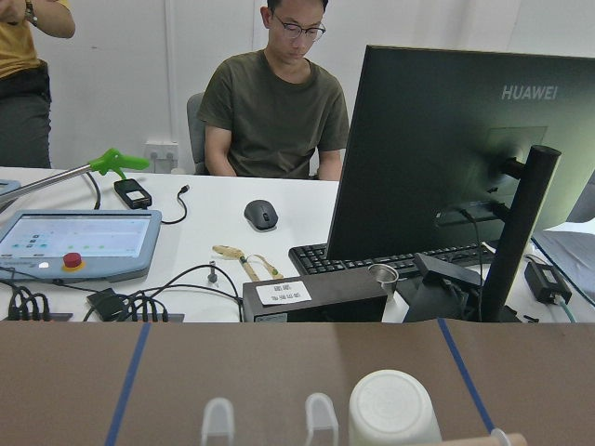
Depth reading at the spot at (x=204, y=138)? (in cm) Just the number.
150.9
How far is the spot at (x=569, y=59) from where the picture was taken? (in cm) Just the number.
60.2
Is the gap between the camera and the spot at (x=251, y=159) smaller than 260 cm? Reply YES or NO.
YES
